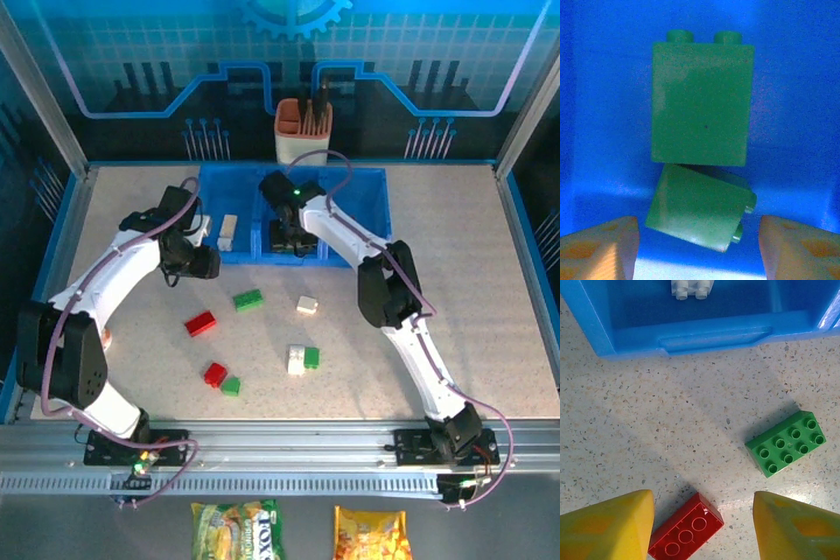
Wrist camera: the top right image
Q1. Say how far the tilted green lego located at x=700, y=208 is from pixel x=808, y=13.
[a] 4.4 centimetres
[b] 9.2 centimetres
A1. b

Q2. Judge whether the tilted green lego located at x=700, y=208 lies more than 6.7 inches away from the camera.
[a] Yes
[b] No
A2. b

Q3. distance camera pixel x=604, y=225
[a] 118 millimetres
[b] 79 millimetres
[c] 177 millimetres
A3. b

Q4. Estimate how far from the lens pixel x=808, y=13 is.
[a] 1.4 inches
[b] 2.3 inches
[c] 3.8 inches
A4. c

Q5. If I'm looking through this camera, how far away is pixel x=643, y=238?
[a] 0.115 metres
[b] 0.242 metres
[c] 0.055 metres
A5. a

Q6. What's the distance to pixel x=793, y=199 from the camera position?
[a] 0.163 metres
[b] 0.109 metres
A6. b

